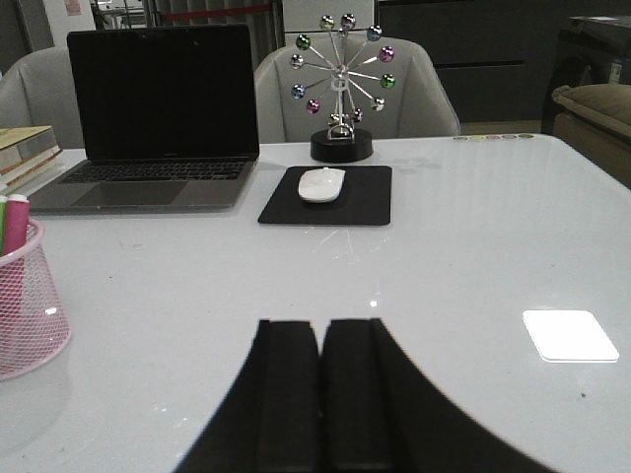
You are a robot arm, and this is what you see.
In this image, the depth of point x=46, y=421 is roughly 13.3 inches.
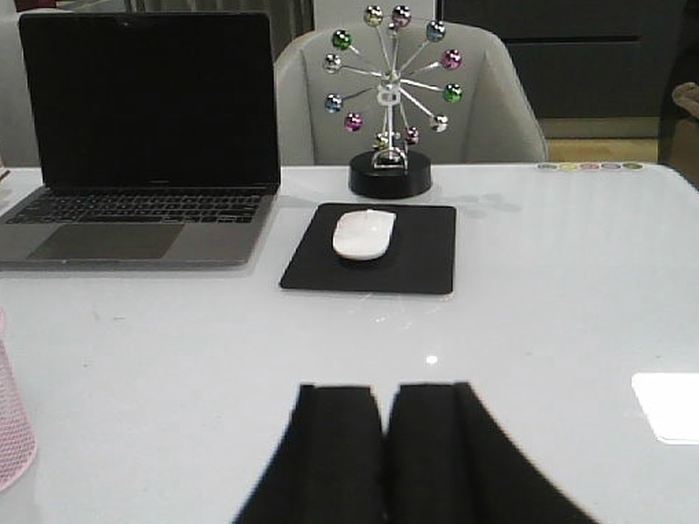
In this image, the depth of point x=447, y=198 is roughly 32.3 inches.
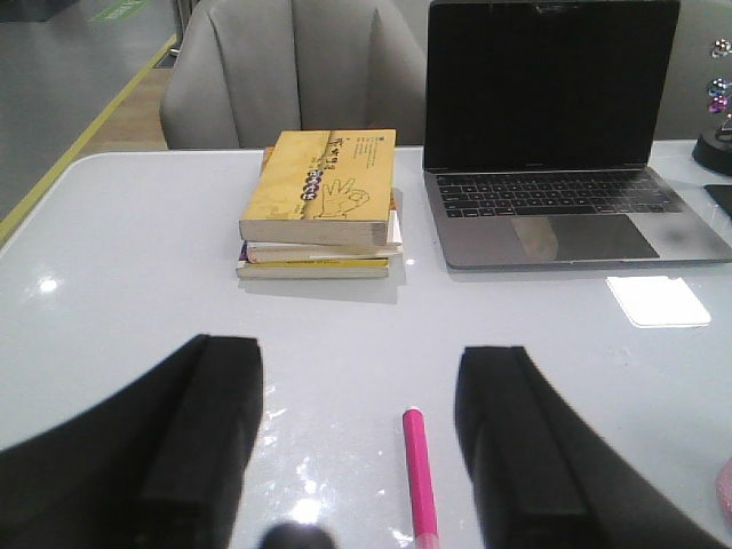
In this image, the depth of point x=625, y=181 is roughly 28.2 inches.
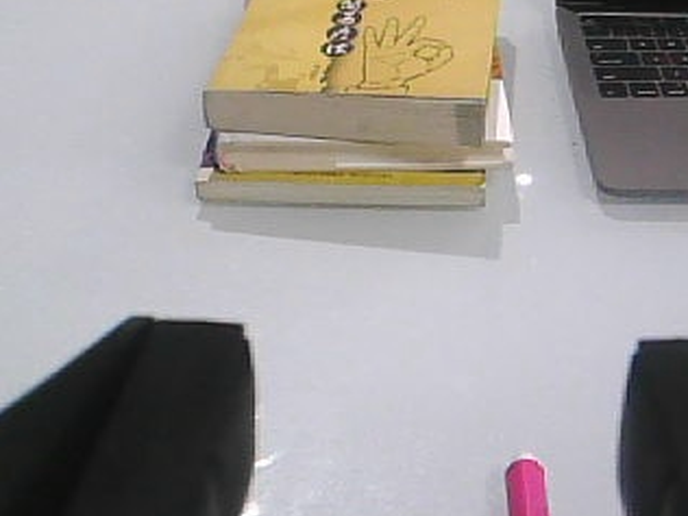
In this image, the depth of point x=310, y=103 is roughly 21.4 inches.
